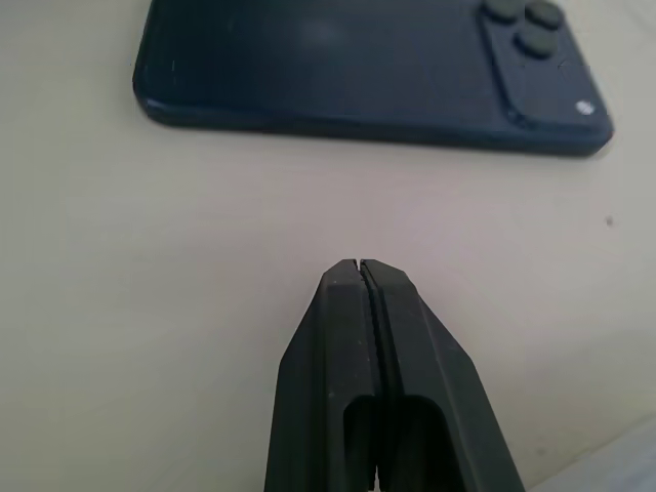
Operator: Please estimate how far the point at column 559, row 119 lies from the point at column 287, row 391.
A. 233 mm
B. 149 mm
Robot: B
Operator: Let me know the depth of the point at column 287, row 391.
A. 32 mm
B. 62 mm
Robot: B
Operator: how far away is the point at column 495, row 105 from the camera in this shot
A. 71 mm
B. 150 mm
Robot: B
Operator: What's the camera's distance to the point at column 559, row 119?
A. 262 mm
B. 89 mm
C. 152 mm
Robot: C
